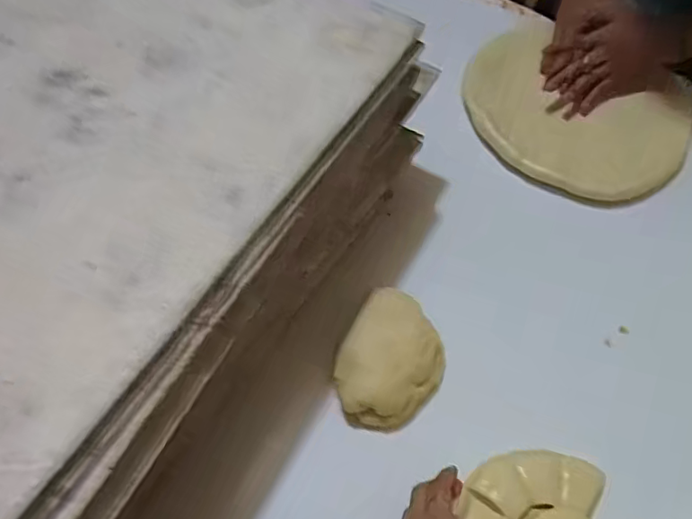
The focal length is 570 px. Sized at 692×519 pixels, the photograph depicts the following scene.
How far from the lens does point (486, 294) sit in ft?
2.655

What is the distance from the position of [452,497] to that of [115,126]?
1.394 feet

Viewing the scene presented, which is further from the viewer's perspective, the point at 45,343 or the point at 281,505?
the point at 281,505

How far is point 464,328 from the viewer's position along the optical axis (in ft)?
2.638

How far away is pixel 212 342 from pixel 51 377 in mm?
97

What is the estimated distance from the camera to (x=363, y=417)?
544mm

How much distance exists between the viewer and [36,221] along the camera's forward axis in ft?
1.233

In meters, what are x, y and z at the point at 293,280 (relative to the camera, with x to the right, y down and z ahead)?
(-0.047, 0.018, 0.495)

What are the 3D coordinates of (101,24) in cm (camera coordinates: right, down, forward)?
(-20.6, -19.8, 47.1)

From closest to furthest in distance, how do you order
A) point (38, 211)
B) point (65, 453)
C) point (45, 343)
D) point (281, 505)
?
point (65, 453) → point (45, 343) → point (38, 211) → point (281, 505)

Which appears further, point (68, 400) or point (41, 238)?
point (41, 238)

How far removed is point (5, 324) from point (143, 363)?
0.091 m

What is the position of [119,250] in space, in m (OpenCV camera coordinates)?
(-0.152, -0.006, 0.374)

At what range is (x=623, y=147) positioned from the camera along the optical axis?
2.530 ft

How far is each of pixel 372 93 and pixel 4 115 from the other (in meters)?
0.285

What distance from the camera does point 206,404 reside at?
1.618 ft

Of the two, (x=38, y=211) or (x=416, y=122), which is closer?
(x=38, y=211)

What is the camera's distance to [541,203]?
2.661 feet

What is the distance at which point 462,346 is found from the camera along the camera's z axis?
803mm

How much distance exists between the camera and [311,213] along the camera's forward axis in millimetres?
440

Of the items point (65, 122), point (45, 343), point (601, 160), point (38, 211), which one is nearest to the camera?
point (45, 343)

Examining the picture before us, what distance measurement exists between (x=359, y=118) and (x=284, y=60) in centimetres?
8.5

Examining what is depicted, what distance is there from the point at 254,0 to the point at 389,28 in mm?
126
